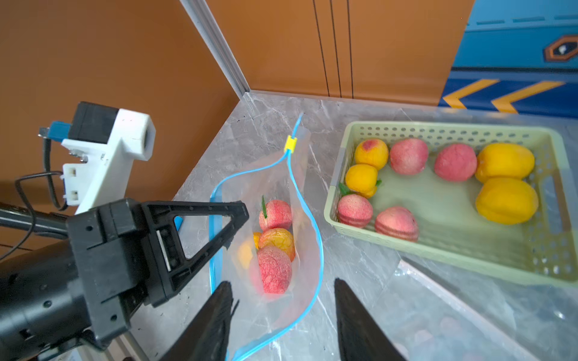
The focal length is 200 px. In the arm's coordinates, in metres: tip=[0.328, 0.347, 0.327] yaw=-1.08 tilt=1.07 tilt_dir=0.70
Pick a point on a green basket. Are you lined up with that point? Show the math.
Green basket: pixel (438, 126)
Where the gripper would land if lowered straight down: (346, 310)
Error right in the picture ≈ 0.203 m
Error up in the picture ≈ 0.254 m
Picture right, in the arm's axes = (cos(yaw), sin(yaw)) = (cos(-1.08), sin(-1.08)) = (0.471, -0.882)
Picture up, in the arm's axes = (-sin(yaw), cos(yaw)) = (0.882, 0.471)
Move = error right × picture right + error up × picture up = 0.203 × (0.471, -0.882) + 0.254 × (0.882, 0.471) = (0.320, -0.059) m
Goal = tip + move = (0.328, 0.347) + (0.320, -0.059) = (0.648, 0.288) m
Distance to move = √(0.320² + (-0.059)²) = 0.325 m
Lined up (within 0.02 m)? 0.325 ≥ 0.02, so no
